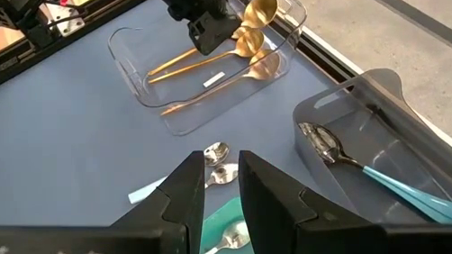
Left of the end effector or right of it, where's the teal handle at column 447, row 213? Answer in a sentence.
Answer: The lateral correction needed for the teal handle at column 447, row 213 is to the right.
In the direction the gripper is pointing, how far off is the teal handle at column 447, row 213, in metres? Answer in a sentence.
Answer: Depth-wise, along the approach, the teal handle at column 447, row 213 lies in front of the fingers by 0.165 m.
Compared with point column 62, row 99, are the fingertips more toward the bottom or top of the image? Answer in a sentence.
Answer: The fingertips are closer to the bottom edge than point column 62, row 99.
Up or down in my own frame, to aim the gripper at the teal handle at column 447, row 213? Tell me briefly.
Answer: Move the gripper down.
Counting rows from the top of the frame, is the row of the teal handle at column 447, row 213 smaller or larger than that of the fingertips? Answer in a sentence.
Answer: The row number is larger for the teal handle at column 447, row 213.
